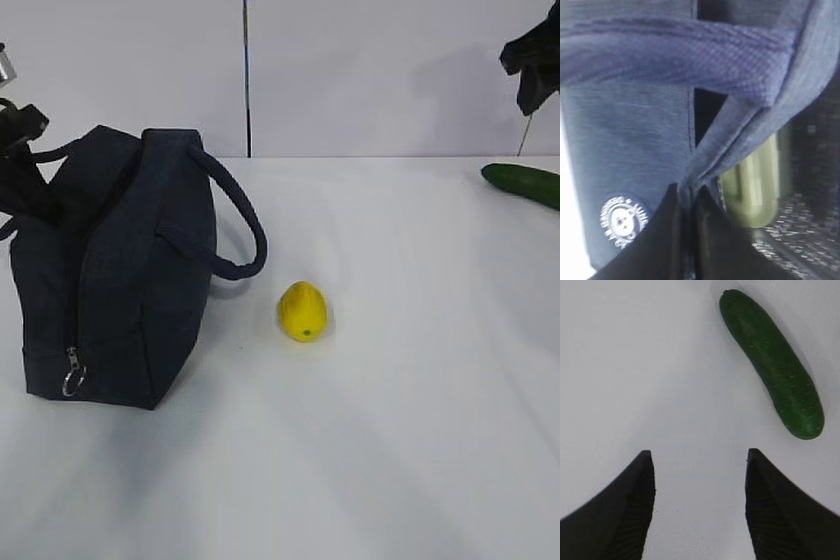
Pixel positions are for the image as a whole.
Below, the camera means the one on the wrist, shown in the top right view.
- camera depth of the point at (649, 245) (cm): 7.5
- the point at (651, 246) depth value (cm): 7.5
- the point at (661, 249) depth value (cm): 7.3
